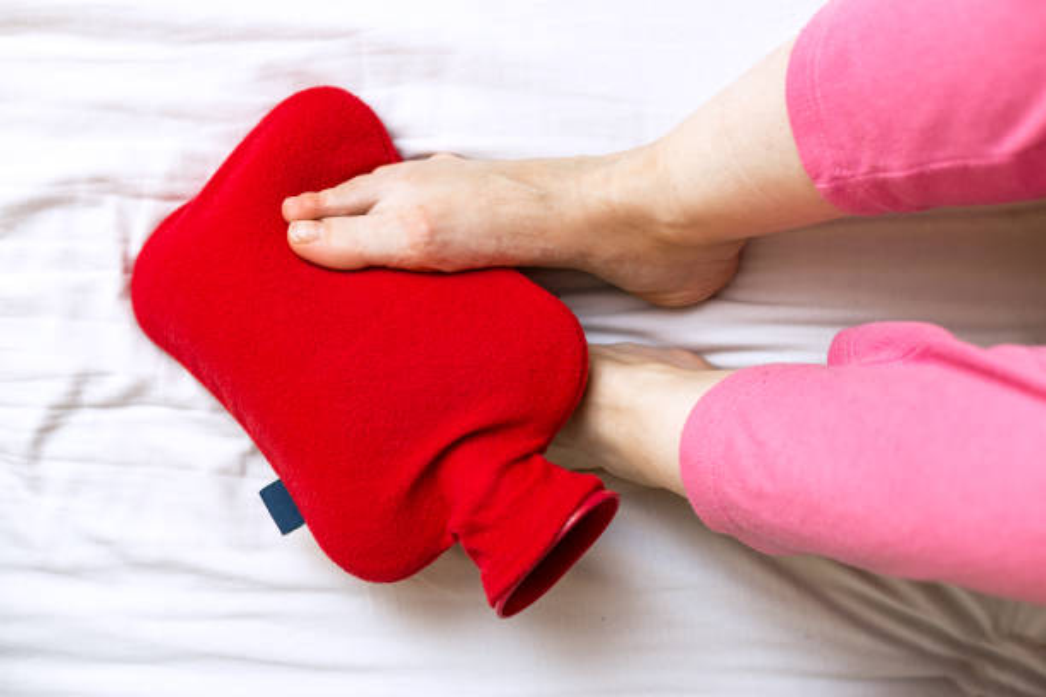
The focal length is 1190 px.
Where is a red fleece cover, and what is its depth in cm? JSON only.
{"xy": [378, 369], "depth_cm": 65.6}
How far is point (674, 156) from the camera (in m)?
0.640
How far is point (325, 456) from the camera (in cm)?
65.7
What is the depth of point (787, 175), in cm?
59.3
